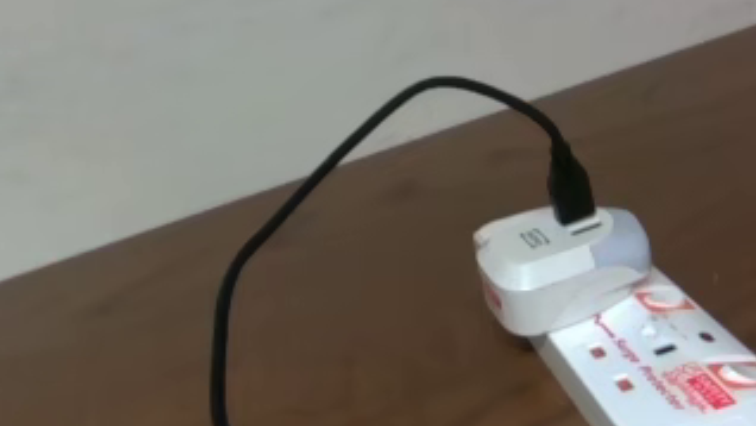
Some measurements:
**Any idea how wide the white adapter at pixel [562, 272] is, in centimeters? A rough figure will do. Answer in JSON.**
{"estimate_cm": 7}

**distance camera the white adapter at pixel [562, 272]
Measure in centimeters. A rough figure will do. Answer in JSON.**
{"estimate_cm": 32}

